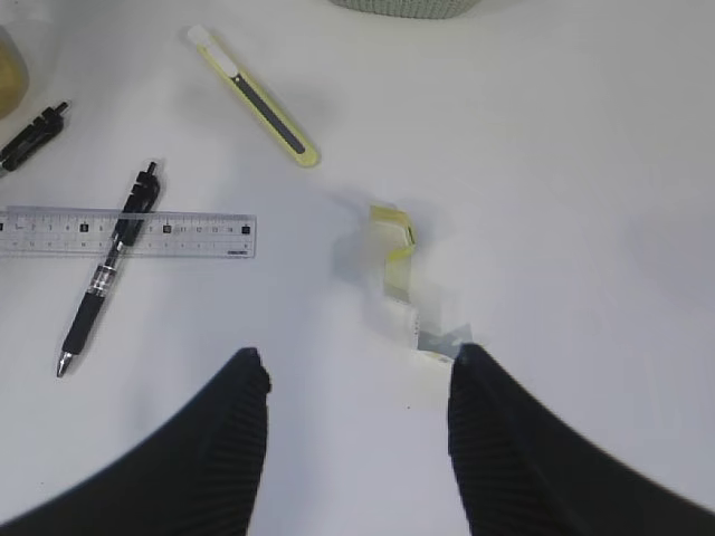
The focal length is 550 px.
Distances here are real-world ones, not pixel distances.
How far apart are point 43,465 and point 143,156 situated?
0.203m

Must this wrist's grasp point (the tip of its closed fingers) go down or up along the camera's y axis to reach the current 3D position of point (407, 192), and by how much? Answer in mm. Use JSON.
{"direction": "up", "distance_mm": 63}

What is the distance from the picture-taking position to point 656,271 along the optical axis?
1.197 ft

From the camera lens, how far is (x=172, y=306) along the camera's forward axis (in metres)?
0.357

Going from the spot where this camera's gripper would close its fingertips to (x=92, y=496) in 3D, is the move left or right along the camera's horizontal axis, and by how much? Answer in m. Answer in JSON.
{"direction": "left", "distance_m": 0.031}

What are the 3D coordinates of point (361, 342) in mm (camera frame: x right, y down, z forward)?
(1, 61, 354)

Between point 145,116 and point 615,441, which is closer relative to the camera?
point 615,441

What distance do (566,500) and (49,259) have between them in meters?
0.371

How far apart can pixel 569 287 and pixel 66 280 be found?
0.327 meters

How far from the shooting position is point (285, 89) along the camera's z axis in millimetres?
387

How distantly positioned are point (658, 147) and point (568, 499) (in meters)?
0.377

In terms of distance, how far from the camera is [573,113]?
1.267 feet

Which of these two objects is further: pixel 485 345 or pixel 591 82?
pixel 591 82

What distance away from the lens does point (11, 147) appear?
36.5 centimetres

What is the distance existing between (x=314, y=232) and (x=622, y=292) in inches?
8.14

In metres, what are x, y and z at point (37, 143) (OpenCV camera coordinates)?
(-0.215, -0.069, 0.369)

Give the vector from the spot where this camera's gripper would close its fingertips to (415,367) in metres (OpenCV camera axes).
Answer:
(0.036, 0.052, 0.230)

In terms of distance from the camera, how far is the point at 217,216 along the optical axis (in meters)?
0.367

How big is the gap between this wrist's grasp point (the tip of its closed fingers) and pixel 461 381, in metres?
0.026

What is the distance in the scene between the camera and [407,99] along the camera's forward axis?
1.270 feet

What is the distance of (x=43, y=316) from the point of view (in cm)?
35.3

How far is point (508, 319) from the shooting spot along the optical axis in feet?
1.175

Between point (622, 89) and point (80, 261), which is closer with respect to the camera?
point (80, 261)

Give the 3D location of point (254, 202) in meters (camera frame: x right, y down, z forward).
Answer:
(-0.072, -0.030, 0.371)

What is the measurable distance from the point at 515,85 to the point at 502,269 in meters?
0.133
